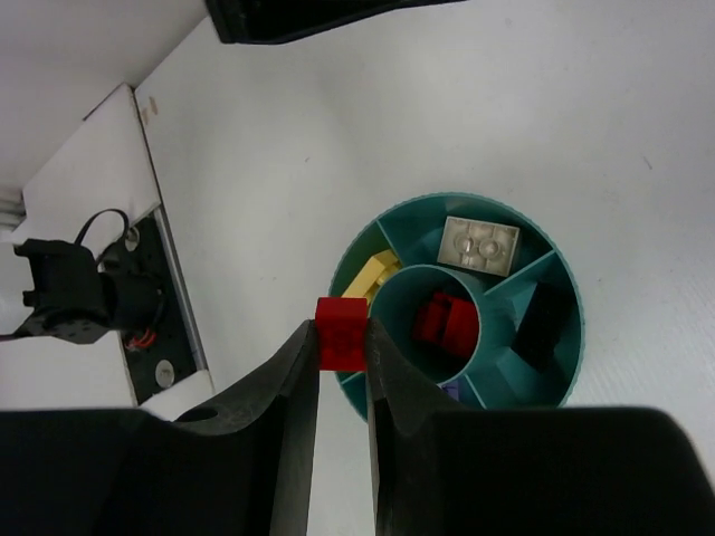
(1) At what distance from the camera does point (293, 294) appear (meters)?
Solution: About 0.414 meters.
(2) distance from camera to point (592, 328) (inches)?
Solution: About 11.5 inches.
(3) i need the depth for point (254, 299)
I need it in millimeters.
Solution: About 437 millimeters.
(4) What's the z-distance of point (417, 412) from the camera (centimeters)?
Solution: About 7.4 centimeters.
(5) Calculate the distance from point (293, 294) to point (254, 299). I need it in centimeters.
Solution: About 4.9 centimeters.
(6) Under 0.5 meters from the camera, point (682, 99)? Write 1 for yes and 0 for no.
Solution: 1
